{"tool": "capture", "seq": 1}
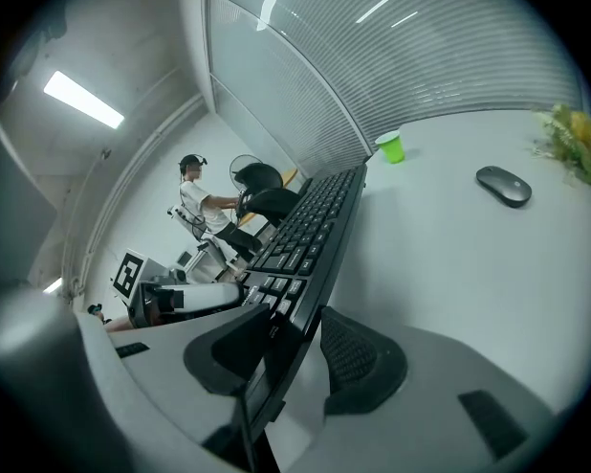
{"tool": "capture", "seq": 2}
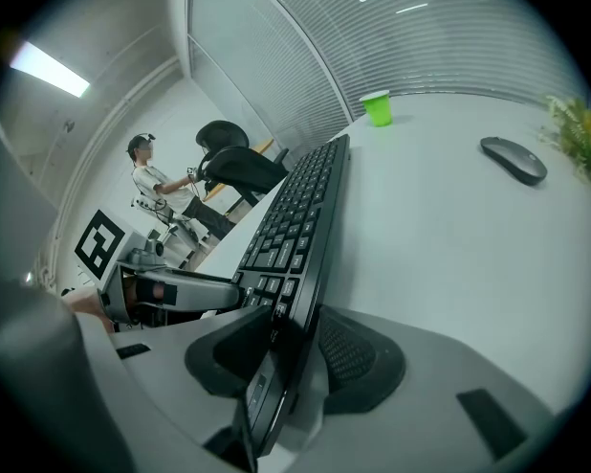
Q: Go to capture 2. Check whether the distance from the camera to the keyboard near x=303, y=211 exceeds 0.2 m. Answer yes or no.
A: no
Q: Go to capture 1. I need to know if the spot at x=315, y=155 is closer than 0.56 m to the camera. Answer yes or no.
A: no
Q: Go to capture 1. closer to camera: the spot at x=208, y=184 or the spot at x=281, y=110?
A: spot at x=281, y=110
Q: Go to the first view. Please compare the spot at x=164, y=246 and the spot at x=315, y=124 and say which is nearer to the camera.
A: spot at x=315, y=124
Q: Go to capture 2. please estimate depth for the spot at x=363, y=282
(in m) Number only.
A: 0.11
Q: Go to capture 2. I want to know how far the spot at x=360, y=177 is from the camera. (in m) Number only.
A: 0.20
